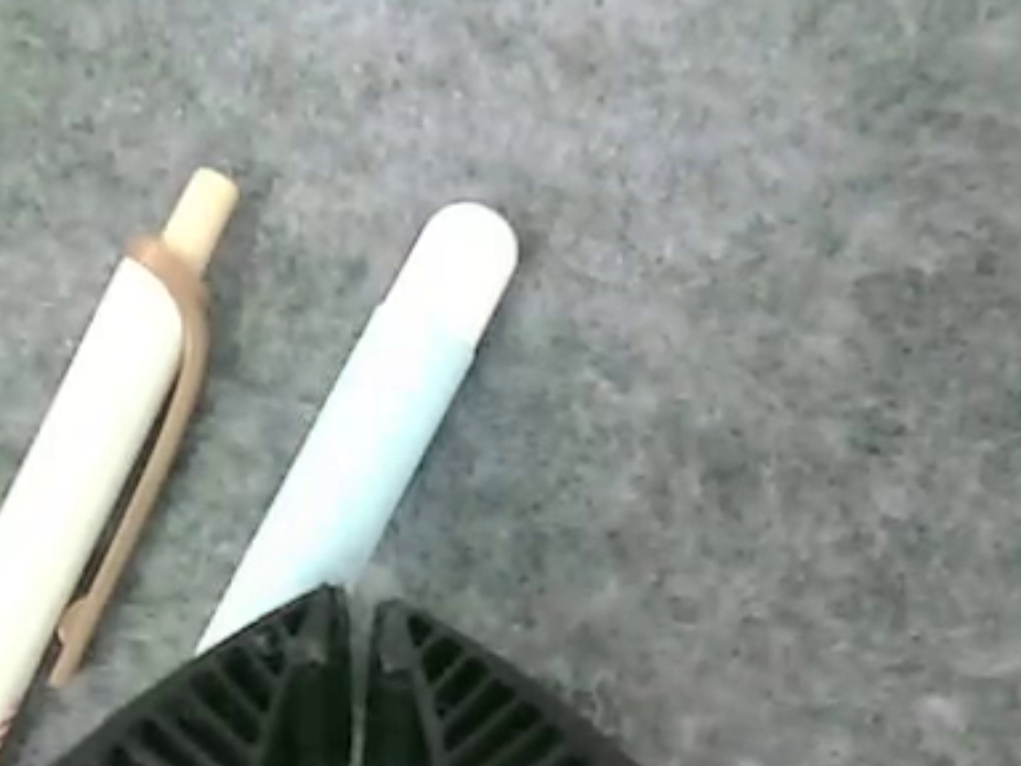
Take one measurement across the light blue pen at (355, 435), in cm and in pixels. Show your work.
True size: about 1.2 cm
Edges: (317, 415), (415, 467)
Size in the image = sqrt((415 - 317)^2 + (467 - 415)^2) = 111 px
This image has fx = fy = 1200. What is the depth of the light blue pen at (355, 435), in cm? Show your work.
Distance = focal length * true size / size in the image = 1200 * 1.2 / 111 = 13.0 cm
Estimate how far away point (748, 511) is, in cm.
13.7
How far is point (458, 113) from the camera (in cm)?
14.3
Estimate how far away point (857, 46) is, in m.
0.144
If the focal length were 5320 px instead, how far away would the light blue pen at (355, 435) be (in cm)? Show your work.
Distance = focal length * true size / size in the image = 5320 * 1.2 / 111 = 57.5 cm
